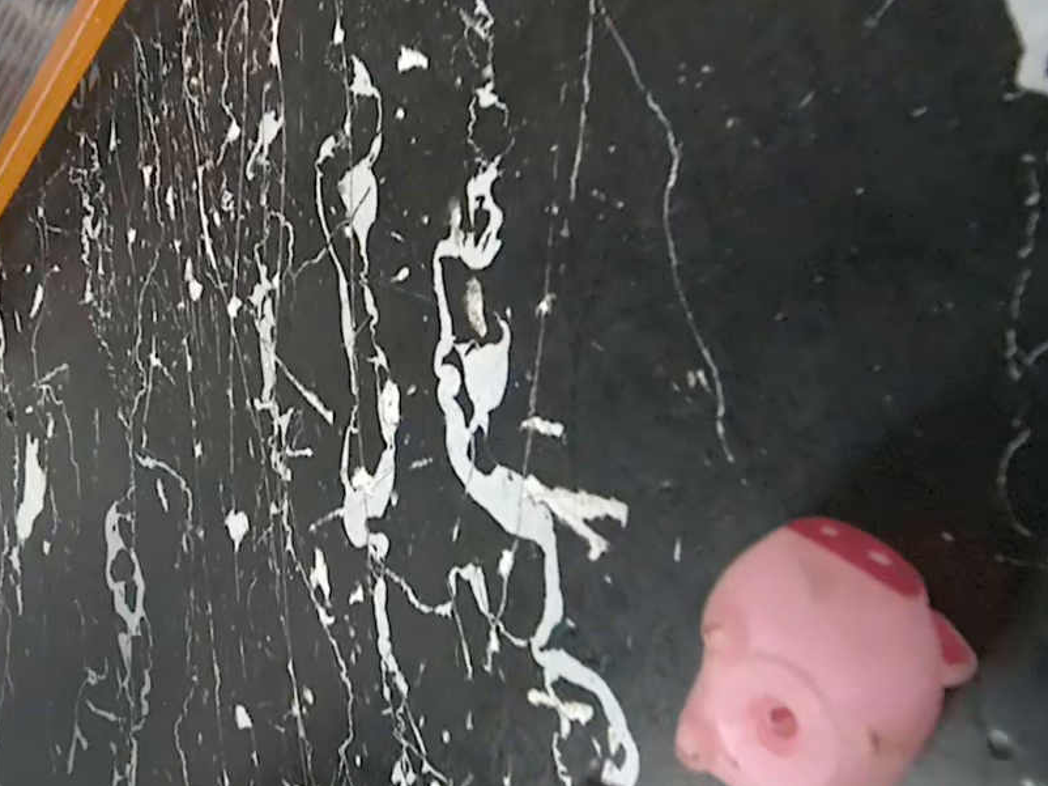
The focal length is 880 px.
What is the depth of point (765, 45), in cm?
15.8
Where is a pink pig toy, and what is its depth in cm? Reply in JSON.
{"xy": [830, 672], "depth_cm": 11.7}
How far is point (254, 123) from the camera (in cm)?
27.0
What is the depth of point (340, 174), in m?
0.239
